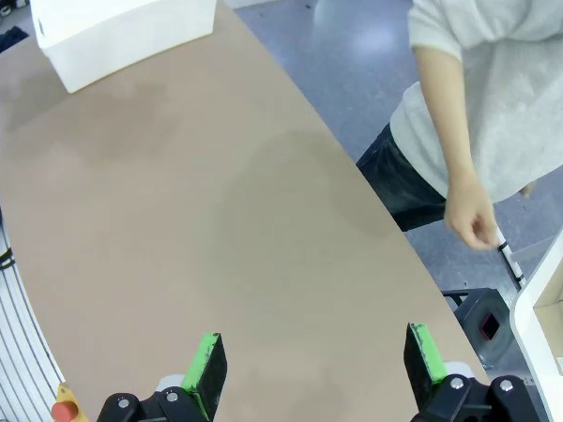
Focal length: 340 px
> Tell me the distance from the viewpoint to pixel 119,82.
Approx. 22.2 in.
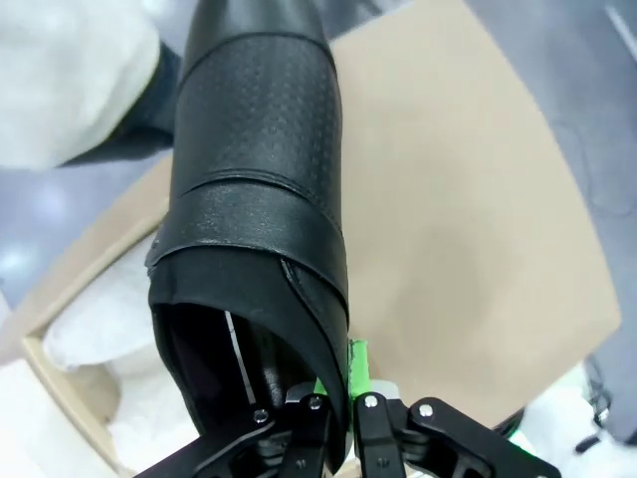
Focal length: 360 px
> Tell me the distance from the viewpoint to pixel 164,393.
Approx. 15.6 in.
